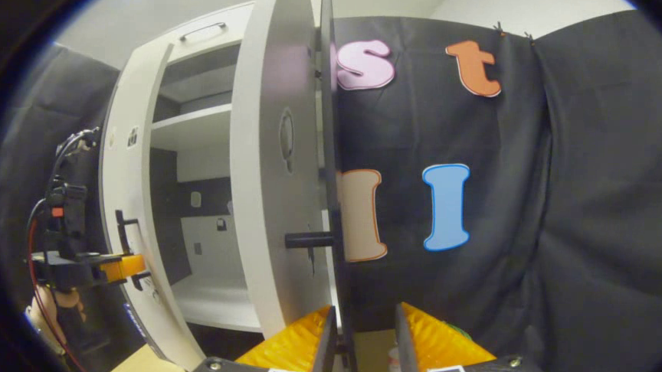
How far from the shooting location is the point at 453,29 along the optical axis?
610 millimetres

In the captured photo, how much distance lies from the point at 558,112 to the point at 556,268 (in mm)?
647

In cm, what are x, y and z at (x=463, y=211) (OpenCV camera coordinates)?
(40.6, 8.4, 67.0)

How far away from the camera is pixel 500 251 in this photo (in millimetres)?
664

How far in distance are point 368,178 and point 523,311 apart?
3.161 feet

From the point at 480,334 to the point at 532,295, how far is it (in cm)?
29.9

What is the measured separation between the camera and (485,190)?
662 millimetres

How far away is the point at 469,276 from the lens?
26.96 inches

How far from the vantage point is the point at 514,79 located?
59.6 centimetres

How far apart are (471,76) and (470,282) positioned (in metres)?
0.794

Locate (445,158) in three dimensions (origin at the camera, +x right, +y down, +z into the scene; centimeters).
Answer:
(32.9, -9.5, 65.4)

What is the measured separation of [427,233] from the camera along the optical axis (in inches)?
26.70

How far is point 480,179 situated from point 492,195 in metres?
0.077

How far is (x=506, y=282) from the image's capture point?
2.227ft

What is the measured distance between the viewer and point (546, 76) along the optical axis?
21.55 inches

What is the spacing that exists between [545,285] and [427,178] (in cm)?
71.5

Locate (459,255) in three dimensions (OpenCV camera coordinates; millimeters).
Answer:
(411, 251, 684)

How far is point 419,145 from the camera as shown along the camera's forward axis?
0.654 metres
